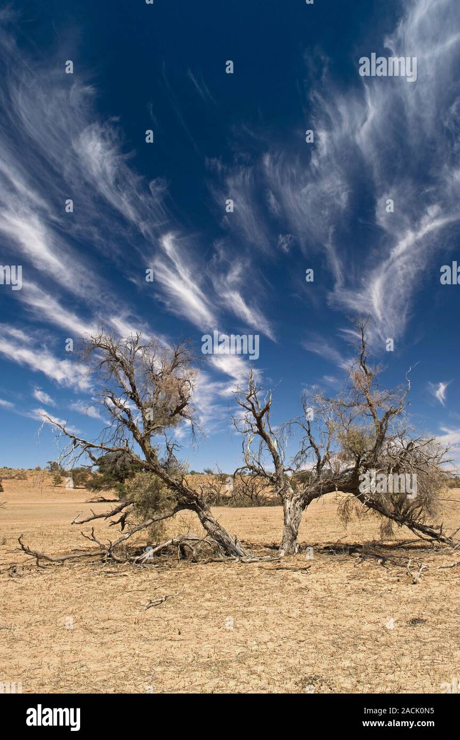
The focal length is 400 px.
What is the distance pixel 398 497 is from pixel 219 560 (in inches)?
259

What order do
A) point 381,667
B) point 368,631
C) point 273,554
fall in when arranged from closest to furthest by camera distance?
point 381,667
point 368,631
point 273,554

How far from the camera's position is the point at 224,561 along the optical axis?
40.9 ft

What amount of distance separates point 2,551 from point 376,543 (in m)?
14.3

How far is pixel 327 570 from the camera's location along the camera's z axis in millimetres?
11302

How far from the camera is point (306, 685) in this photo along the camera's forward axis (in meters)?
4.66

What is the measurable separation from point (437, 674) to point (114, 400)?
9.85 metres

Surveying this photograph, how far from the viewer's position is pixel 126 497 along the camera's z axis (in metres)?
14.7

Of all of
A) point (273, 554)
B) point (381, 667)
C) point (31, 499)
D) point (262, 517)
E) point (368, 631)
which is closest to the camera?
point (381, 667)

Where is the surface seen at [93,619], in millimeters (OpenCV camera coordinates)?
(-2529, 4629, 7425)

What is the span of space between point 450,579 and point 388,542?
670 centimetres

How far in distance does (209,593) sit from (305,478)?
6533 millimetres

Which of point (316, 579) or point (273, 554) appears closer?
point (316, 579)

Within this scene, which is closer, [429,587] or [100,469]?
[429,587]

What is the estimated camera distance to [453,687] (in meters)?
4.57

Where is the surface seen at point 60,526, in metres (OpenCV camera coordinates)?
(-10.28, 9.53, 24.32)

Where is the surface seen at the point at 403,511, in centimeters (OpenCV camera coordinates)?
(608, 499, 1412)

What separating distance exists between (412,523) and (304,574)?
5.33m

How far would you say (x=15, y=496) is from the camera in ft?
163

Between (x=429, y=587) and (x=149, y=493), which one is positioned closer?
(x=429, y=587)

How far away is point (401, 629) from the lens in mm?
6638

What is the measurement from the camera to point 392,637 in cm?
626

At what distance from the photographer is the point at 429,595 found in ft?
28.5
